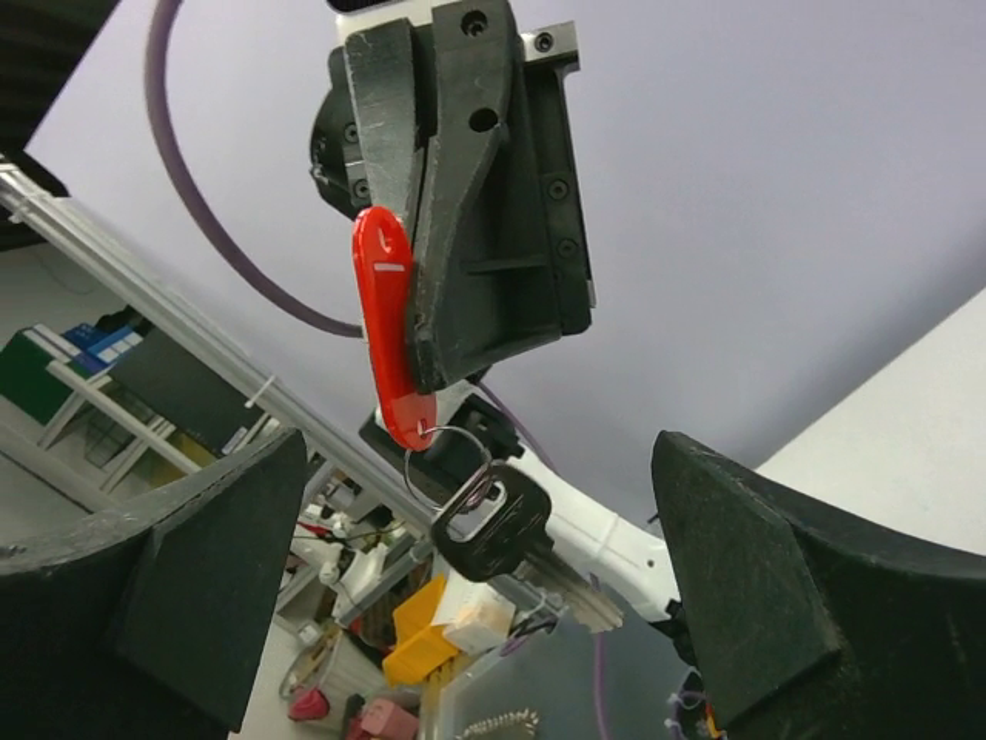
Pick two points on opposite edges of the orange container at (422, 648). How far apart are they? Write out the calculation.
Actual span ≈ 13.9 cm
Edges: (409, 599), (424, 679)
Apparent span = √((424 - 409)² + (679 - 599)²) = 81 px
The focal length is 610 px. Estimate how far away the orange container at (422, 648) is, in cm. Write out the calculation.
Distance from the camera = focal length × actual span / apparent span = 610 × 13.9 / 81 = 104.7 cm
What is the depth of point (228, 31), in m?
0.638
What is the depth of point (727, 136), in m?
0.694
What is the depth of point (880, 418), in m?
0.698
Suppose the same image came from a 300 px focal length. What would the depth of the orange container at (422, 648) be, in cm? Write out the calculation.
Distance from the camera = focal length × actual span / apparent span = 300 × 13.9 / 81 = 51.5 cm
